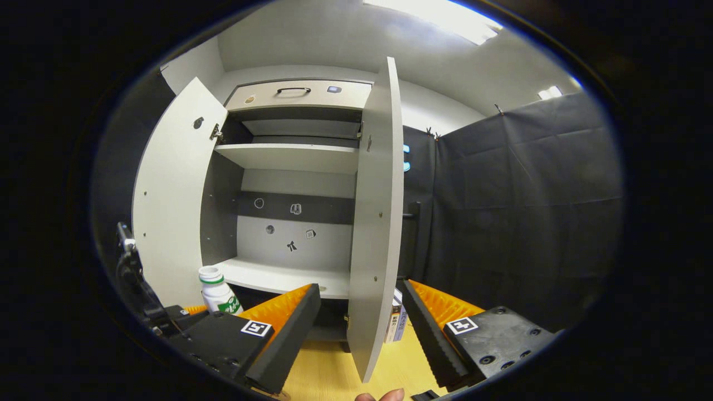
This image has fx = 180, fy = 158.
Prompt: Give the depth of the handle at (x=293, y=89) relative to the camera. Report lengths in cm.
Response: 45.4

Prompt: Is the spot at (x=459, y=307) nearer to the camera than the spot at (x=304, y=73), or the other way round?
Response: spot at (x=459, y=307)

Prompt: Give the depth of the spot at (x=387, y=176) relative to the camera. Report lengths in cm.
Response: 22.1

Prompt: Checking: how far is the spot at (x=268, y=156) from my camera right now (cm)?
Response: 52.6

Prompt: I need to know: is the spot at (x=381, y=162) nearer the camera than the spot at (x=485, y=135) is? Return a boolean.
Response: true

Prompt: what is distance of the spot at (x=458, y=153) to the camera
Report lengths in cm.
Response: 105.4

